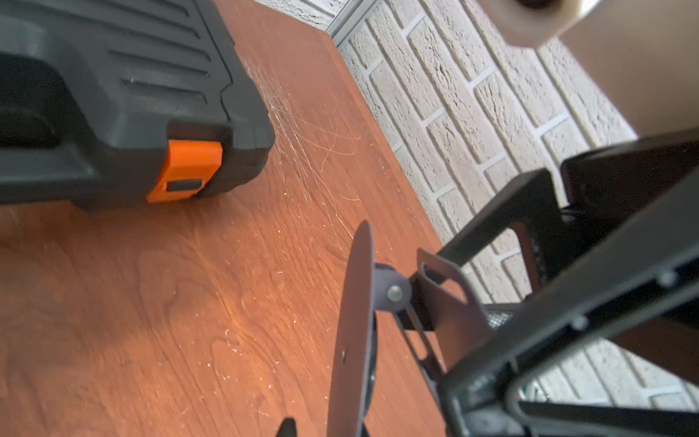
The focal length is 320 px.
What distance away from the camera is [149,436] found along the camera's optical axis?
16.1 cm

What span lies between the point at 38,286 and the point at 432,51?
62.4 cm

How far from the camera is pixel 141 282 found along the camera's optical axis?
0.195 m

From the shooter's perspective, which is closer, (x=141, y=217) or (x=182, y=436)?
(x=182, y=436)

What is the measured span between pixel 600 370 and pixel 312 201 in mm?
531

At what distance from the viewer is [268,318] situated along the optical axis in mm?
248

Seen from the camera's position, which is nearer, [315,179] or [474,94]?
[315,179]

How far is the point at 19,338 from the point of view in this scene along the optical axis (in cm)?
14.3

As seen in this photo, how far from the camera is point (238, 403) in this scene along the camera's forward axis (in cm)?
20.2

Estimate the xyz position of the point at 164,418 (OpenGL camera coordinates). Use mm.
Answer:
(-107, -108, -170)

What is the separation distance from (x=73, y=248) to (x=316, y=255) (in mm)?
195

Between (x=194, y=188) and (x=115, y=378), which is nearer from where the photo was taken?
(x=115, y=378)

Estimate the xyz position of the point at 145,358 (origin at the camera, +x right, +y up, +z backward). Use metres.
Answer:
(-0.122, -0.078, -0.177)

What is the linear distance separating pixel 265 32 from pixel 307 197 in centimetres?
25.5

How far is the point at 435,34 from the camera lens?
0.597m

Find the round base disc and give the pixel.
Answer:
(351, 355)

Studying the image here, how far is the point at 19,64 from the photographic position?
0.134m

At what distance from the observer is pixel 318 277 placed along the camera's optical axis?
1.015ft
